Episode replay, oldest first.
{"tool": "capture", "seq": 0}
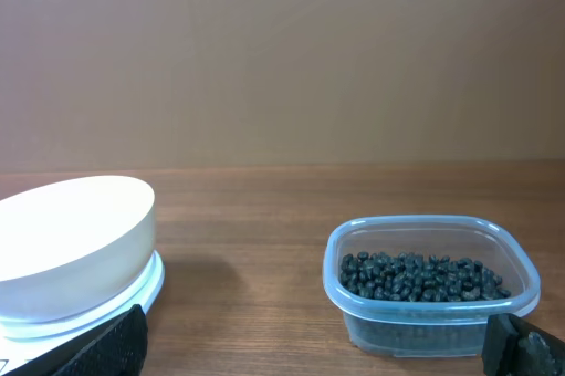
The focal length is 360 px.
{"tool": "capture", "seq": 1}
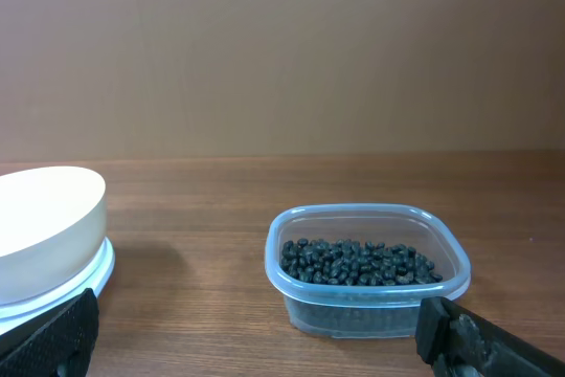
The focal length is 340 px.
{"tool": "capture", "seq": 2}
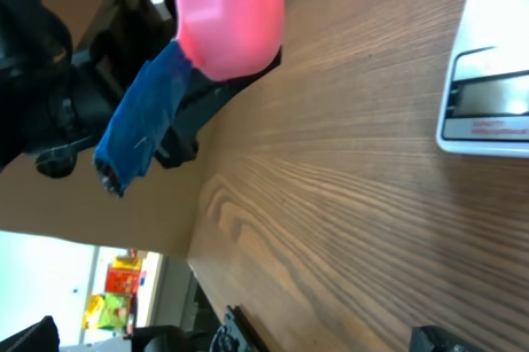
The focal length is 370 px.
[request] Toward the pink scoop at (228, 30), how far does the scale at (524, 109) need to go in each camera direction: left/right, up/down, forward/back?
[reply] 15.7 cm left, 2.9 cm up and 2.7 cm back
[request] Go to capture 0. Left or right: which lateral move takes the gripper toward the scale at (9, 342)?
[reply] left
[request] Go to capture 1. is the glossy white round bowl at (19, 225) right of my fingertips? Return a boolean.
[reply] false
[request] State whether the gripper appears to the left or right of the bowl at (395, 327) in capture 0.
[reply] left
